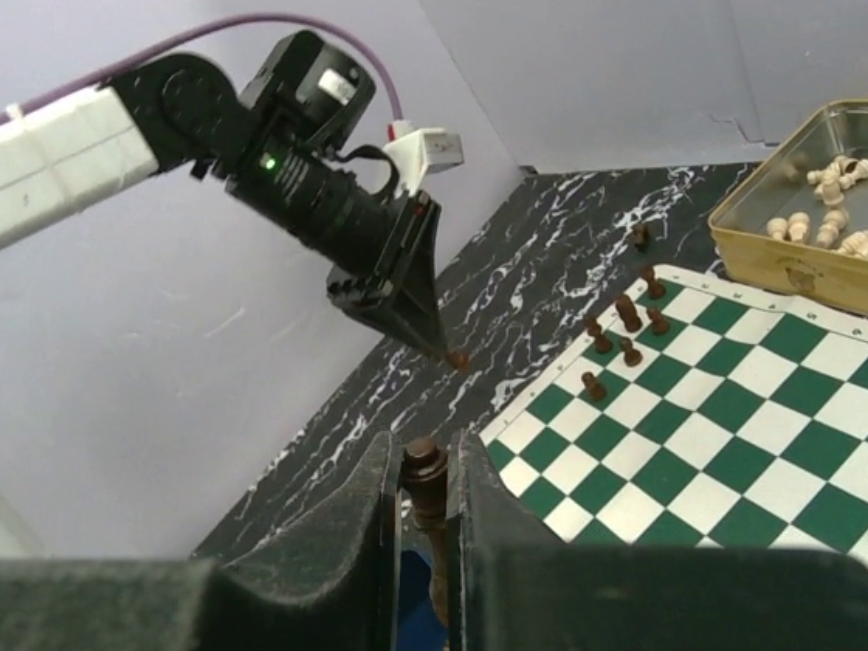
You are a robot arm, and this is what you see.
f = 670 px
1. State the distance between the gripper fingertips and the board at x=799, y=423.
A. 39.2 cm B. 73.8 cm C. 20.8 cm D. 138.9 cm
A
